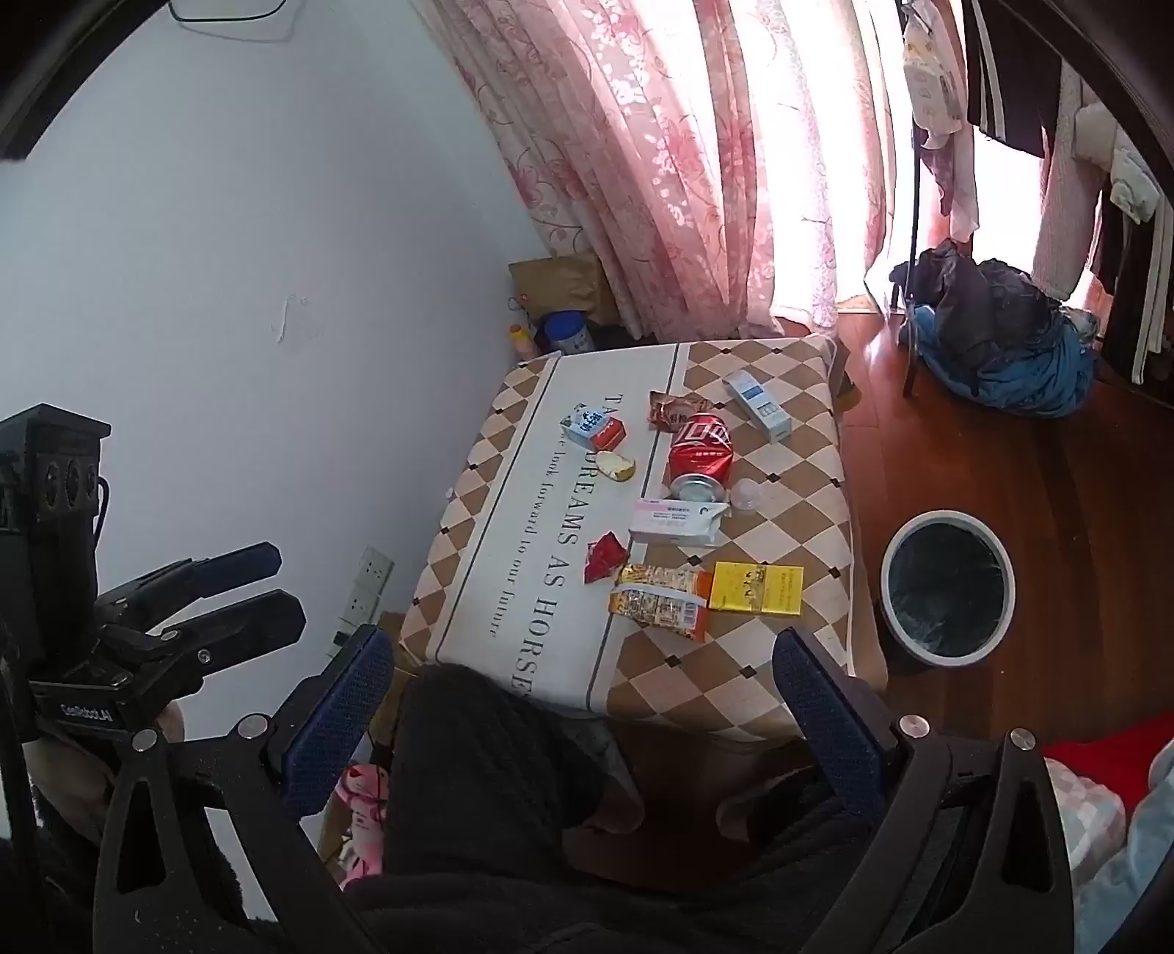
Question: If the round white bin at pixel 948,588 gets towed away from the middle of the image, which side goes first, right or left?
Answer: right

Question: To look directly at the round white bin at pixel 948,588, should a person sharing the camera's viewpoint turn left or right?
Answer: right

